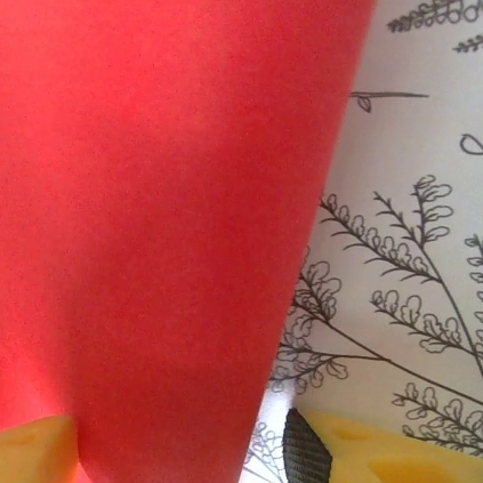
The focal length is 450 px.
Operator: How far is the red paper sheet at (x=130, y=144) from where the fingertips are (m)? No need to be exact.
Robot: Close to 0.06m.
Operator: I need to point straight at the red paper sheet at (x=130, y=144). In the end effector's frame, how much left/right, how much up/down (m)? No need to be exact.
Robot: Move 0.01m to the left and 0.06m up.
